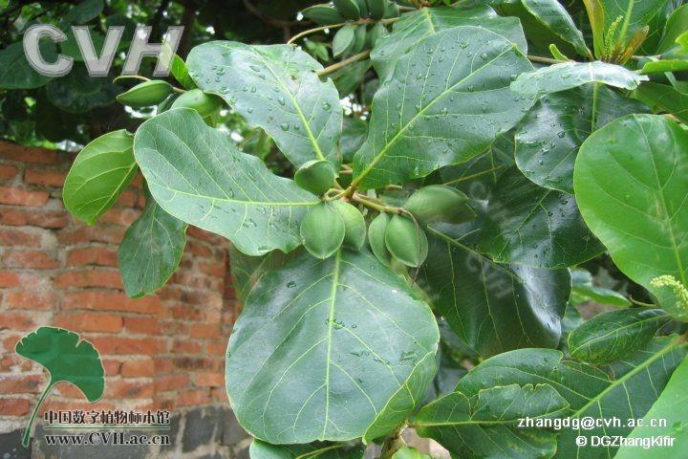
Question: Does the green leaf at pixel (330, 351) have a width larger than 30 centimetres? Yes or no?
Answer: no

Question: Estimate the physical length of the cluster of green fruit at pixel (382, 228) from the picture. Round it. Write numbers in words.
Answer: eleven centimetres

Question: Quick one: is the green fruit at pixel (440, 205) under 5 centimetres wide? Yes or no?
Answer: yes

